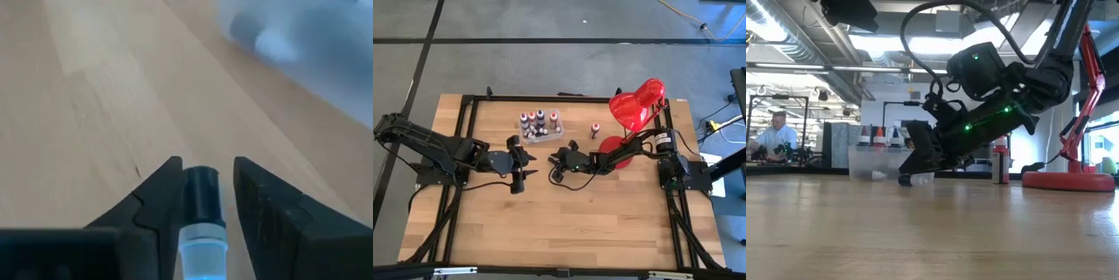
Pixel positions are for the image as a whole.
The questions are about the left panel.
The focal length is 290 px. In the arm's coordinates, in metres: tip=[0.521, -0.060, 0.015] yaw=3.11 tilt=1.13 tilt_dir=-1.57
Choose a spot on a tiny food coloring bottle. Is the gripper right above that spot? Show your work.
Tiny food coloring bottle: pixel (201, 198)
Where the gripper would land: (211, 172)
Offset right in the picture ≈ -0.005 m
Offset up in the picture ≈ -0.014 m
Picture right, in the arm's axes = (cos(yaw), sin(yaw)) = (cos(3.11), sin(3.11)) = (-1.000, 0.032)
Picture up, in the arm's axes = (-sin(yaw), cos(yaw)) = (-0.032, -1.000)
Move = offset right × picture right + offset up × picture up = -0.005 × (-1.000, 0.032) + (-0.014) × (-0.032, -1.000) = (0.005, 0.014) m
Goal = tip + move = (0.521, -0.060) + (0.005, 0.014) = (0.526, -0.046) m
Length of the move = √(0.005² + 0.014²) = 0.015 m
Lined up (within 0.02 m)? 0.015 < 0.02, so yes
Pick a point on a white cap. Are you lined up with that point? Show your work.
White cap: pixel (202, 249)
Where the gripper would land: (211, 172)
Offset right in the picture ≈ -0.004 m
Offset up in the picture ≈ -0.030 m
Picture right, in the arm's axes = (cos(yaw), sin(yaw)) = (cos(3.11), sin(3.11)) = (-1.000, 0.032)
Picture up, in the arm's axes = (-sin(yaw), cos(yaw)) = (-0.032, -1.000)
Move = offset right × picture right + offset up × picture up = -0.004 × (-1.000, 0.032) + (-0.030) × (-0.032, -1.000) = (0.005, 0.030) m
Goal = tip + move = (0.521, -0.060) + (0.005, 0.030) = (0.526, -0.030) m
Length of the move = √(0.005² + 0.030²) = 0.030 m
Lined up (within 0.02 m)? 0.030 ≥ 0.02, so no
